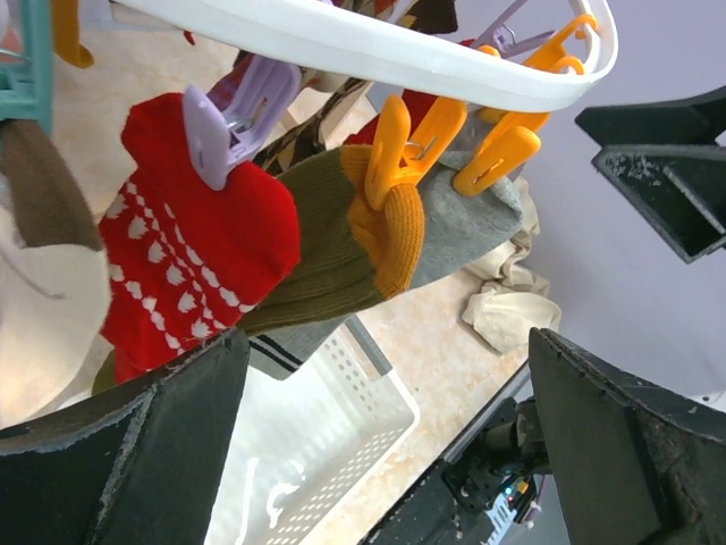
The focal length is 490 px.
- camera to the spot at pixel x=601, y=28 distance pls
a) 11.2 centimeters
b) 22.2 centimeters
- b
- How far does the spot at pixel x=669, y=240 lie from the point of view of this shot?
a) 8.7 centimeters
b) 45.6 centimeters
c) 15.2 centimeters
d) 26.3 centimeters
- d
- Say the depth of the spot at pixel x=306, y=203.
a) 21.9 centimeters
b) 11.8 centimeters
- a
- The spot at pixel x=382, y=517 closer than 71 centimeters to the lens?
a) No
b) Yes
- b
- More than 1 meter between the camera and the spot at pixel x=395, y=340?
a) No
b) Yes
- a
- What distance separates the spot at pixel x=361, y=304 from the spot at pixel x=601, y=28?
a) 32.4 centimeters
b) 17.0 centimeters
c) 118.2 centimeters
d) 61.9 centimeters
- b
